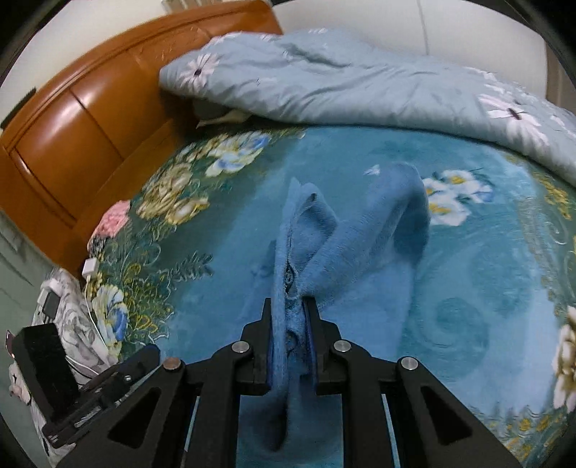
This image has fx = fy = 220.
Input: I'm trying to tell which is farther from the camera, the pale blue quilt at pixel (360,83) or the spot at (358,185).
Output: The pale blue quilt at pixel (360,83)
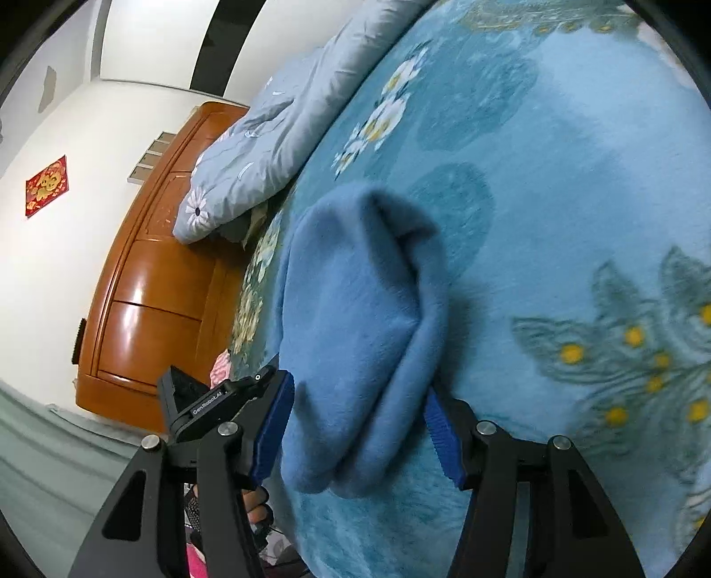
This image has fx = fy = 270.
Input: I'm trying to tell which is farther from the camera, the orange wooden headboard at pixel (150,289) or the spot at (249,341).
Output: The orange wooden headboard at pixel (150,289)
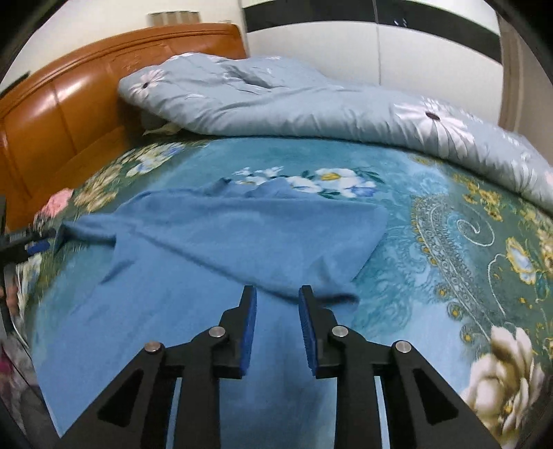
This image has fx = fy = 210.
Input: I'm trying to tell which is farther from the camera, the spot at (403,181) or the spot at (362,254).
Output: The spot at (403,181)
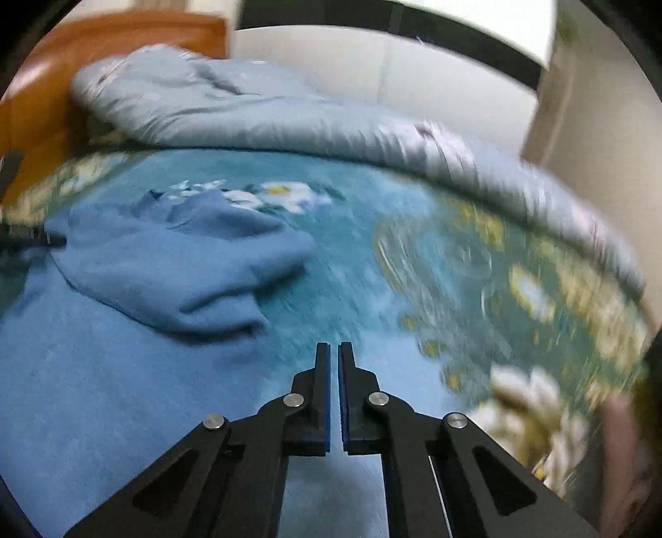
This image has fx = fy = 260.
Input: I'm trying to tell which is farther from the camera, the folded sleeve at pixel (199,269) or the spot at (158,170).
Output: The spot at (158,170)
